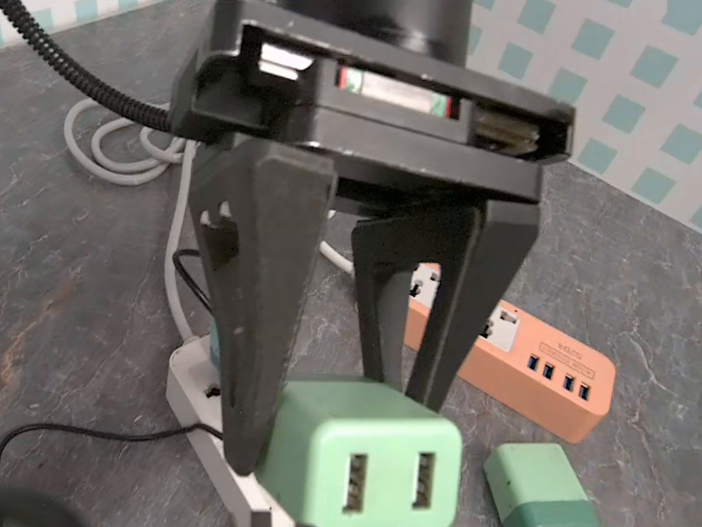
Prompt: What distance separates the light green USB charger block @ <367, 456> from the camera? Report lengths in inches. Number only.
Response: 5.0

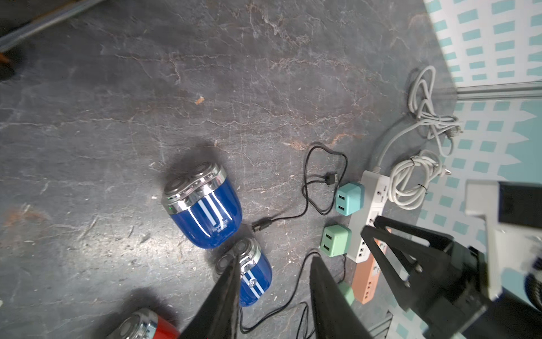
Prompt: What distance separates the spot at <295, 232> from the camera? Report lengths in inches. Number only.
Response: 11.0

